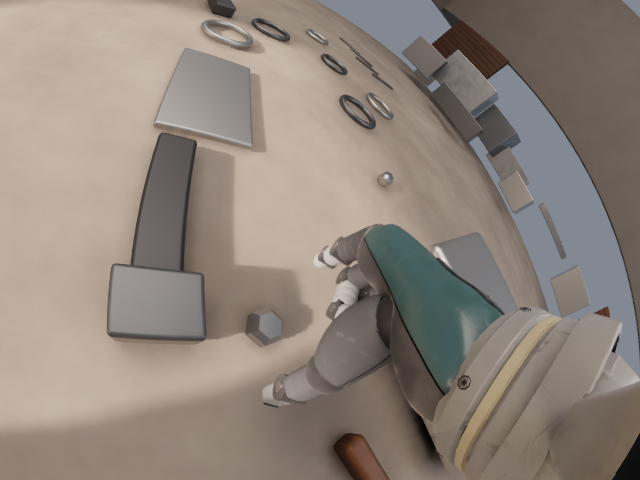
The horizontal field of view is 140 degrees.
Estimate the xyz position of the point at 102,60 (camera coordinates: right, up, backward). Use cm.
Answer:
(-30.9, 25.5, -21.4)

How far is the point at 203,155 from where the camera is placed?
0.266m

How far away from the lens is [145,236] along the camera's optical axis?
0.174 metres

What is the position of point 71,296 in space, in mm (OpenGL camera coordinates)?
(-188, -43, -130)

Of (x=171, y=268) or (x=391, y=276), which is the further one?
(x=171, y=268)

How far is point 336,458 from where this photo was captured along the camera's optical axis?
196mm

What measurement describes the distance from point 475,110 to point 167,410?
237.1cm

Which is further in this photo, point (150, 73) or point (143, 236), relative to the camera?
point (150, 73)

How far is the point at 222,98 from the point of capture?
31.2 cm

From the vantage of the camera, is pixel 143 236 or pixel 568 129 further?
pixel 568 129

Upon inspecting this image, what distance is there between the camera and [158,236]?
181 millimetres

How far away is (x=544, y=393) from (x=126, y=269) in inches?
8.01

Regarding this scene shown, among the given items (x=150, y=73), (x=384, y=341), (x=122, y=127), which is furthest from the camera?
(x=150, y=73)

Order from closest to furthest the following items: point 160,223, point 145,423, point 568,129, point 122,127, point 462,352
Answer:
1. point 462,352
2. point 145,423
3. point 160,223
4. point 122,127
5. point 568,129

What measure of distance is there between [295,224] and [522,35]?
3.014m

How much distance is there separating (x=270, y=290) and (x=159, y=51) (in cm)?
41.5

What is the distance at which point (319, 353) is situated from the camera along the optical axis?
10.8 cm

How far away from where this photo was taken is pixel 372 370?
0.322ft

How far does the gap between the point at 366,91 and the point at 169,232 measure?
80.7 cm

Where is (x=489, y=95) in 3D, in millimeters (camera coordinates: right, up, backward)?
(1321, 1126, -1516)

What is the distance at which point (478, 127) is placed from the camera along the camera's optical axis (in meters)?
1.371

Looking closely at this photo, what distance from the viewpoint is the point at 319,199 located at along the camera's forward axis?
1.160 feet

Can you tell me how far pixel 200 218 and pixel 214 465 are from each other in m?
0.221
